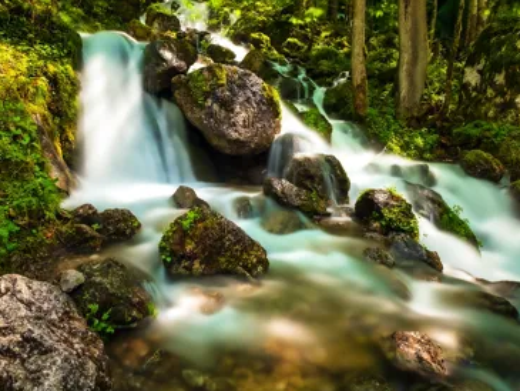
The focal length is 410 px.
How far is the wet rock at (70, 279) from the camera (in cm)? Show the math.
Edge pixels: (58, 280), (85, 280)
Physical size ≈ 25.2 cm
Size in pixels = 85 - 58 = 27 px
Distance = focal length * physical size / size in pixels = 410 * 25.2 / 27 = 382.7 cm
